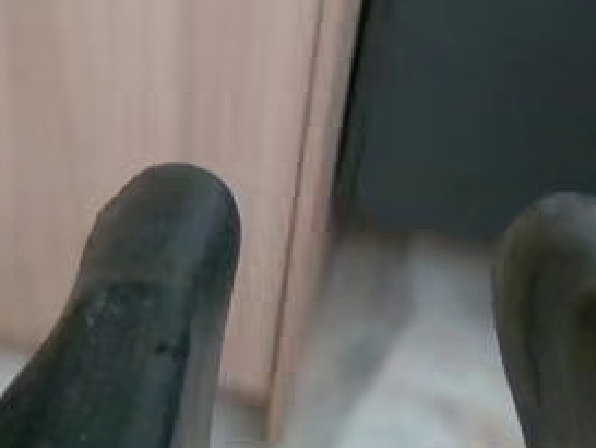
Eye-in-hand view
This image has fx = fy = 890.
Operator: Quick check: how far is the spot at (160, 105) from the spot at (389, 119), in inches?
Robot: 10.4 in
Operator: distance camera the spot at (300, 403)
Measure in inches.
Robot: 42.6 in
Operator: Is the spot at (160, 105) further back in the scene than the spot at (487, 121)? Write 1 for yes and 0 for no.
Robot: 0
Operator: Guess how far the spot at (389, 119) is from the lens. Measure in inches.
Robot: 35.9 in
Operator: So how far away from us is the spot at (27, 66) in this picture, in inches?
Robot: 29.7 in
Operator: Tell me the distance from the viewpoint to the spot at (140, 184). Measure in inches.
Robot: 4.1 in
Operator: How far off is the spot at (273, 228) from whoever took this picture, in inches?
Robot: 31.9 in
